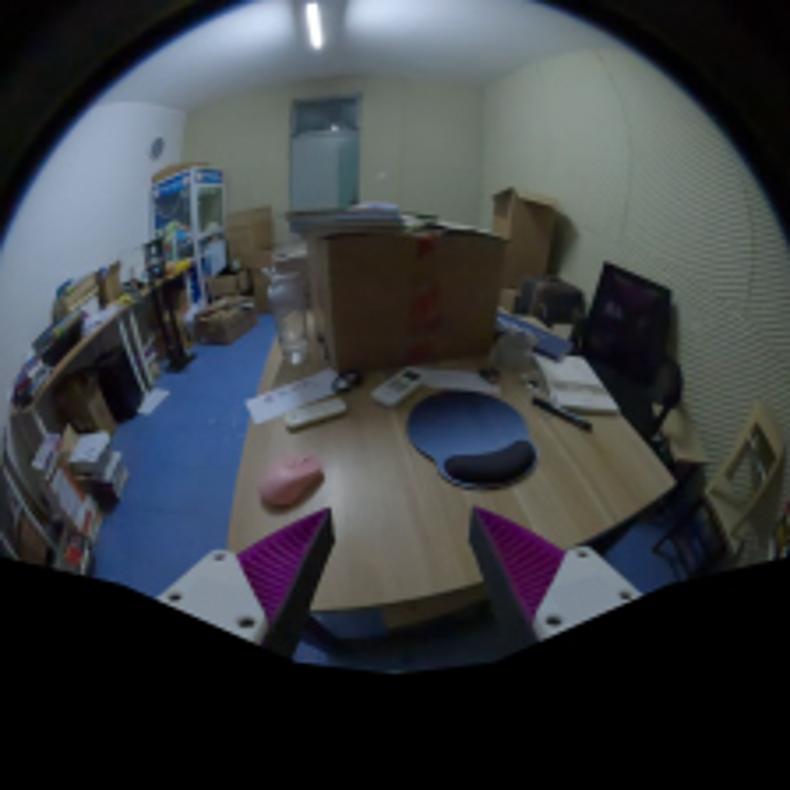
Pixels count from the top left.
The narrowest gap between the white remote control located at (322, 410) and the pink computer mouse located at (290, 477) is 9.4 centimetres.
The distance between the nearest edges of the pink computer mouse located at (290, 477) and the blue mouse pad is 16.2 centimetres.
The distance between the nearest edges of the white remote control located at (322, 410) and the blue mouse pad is 12.2 centimetres.
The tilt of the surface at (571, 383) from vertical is 90°.
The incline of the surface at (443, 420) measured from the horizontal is 1°.
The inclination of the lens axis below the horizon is 35°.
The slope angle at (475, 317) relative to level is 89°.
